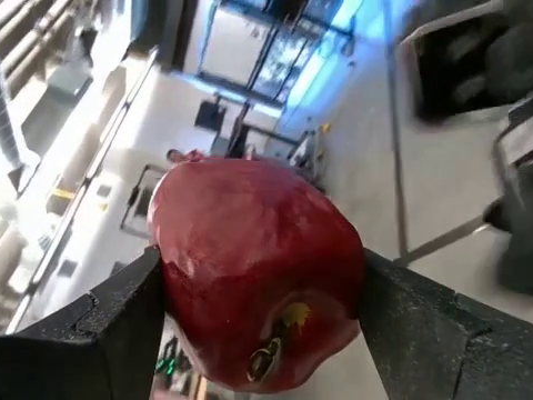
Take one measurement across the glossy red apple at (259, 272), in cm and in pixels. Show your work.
True size ≈ 5.2 cm
Endpoints: (162, 272), (363, 272)
Size in the image = 363 − 162 = 201 px
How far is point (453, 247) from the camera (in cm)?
173.6
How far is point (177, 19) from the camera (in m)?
4.114
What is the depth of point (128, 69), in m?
4.205
